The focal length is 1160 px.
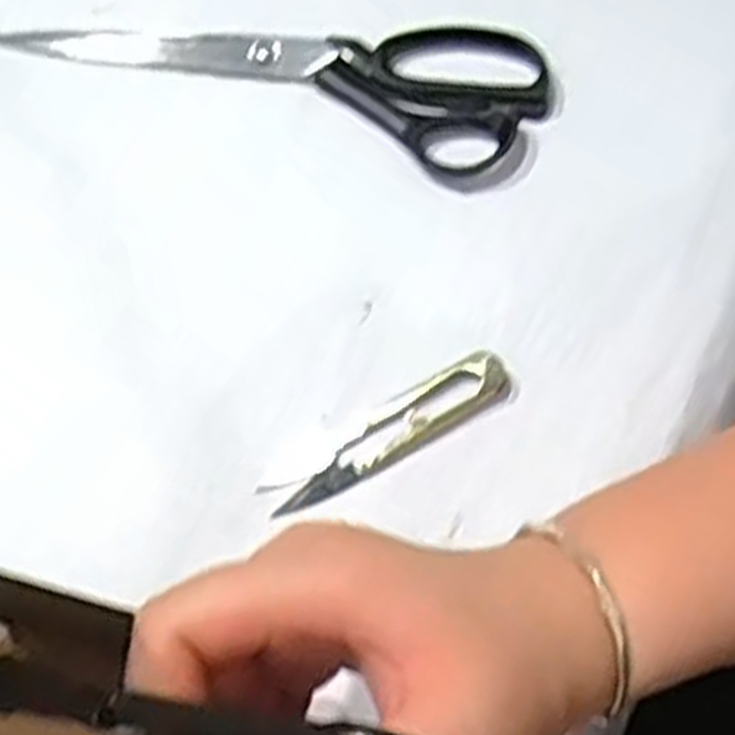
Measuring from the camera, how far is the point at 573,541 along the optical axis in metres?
0.347

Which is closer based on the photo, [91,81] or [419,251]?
[419,251]

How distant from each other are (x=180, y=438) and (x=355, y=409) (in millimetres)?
68

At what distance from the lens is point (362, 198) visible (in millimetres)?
481

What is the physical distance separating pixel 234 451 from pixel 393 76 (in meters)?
0.176

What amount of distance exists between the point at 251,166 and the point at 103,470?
0.457 feet

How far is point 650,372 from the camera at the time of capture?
0.457 meters

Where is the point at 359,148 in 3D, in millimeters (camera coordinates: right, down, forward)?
(-3, -92, 490)

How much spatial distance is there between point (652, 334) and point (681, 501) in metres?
0.126

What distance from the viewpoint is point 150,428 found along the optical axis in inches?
18.07

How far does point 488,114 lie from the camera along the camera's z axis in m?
0.489

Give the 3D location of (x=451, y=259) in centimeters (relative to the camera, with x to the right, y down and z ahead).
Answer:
(3.4, -4.4, 47.0)

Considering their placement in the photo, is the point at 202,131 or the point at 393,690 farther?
the point at 202,131

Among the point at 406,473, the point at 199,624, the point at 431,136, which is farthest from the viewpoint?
the point at 431,136

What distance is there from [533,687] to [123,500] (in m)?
0.205

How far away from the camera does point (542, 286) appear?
0.469 m

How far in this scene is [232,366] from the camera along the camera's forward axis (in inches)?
18.32

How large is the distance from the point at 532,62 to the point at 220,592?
0.293 m

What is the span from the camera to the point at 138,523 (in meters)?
0.453

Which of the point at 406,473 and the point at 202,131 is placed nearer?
the point at 406,473

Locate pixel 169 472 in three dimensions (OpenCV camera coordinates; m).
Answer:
(-0.076, 0.040, 0.456)

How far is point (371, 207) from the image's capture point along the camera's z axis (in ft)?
1.574

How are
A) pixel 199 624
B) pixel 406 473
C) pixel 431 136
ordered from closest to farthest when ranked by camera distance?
pixel 199 624 < pixel 406 473 < pixel 431 136
